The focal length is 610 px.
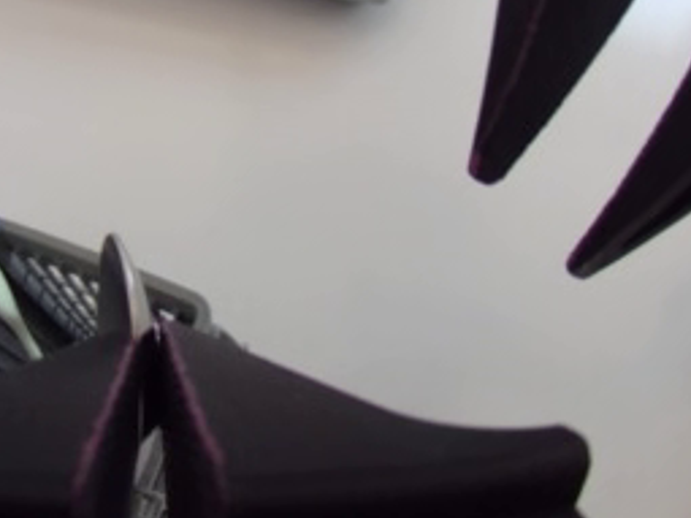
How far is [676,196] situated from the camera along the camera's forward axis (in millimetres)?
98

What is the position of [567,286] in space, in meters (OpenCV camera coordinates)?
(0.110, 0.016, 0.289)

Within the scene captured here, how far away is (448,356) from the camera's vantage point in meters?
0.271

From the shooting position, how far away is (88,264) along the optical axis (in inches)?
6.01

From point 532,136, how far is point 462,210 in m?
0.172

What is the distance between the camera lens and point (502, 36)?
118 millimetres

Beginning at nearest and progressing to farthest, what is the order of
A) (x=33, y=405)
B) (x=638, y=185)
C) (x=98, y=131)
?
(x=33, y=405)
(x=638, y=185)
(x=98, y=131)

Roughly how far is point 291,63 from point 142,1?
106mm

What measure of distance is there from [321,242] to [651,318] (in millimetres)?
175

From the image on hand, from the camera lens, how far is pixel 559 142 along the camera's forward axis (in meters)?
0.321

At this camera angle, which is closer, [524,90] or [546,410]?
[524,90]

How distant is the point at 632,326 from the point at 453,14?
205mm

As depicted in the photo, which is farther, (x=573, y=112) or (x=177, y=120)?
(x=573, y=112)

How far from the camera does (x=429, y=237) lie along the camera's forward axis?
29.2 centimetres

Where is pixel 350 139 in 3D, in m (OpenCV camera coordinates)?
(0.004, -0.060, 0.309)

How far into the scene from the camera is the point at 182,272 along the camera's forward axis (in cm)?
27.4

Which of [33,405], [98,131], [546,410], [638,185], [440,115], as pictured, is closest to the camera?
[33,405]

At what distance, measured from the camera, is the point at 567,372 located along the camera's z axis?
0.895 feet

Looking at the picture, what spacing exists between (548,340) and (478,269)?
0.158 ft

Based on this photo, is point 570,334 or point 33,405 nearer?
point 33,405

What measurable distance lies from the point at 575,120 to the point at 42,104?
30.3 cm

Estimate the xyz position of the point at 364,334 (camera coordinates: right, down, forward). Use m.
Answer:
(0.009, 0.033, 0.271)

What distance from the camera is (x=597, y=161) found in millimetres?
319
